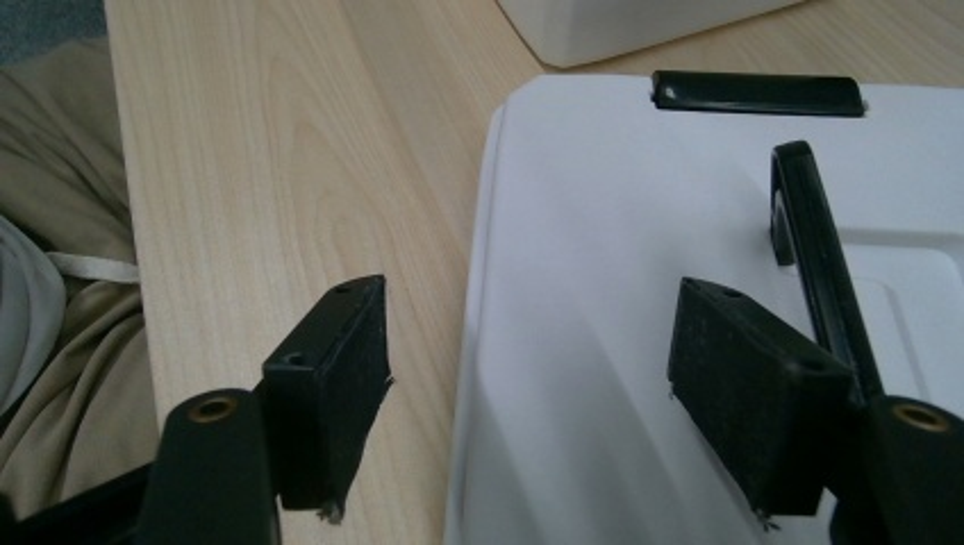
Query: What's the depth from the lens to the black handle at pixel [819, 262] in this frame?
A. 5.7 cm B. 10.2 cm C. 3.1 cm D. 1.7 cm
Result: B.
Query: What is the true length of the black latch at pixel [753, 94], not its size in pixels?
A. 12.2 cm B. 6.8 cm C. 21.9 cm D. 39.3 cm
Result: B.
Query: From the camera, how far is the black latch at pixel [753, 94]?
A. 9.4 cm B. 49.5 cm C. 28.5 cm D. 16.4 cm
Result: D.
